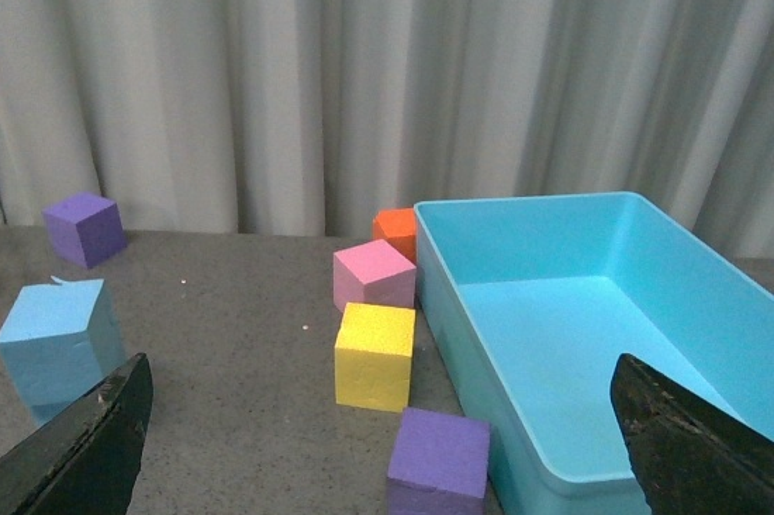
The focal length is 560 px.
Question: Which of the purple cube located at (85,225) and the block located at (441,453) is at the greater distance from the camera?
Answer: The purple cube.

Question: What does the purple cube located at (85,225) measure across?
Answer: 8.5 cm.

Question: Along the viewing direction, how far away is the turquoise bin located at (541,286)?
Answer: 60.4 cm.

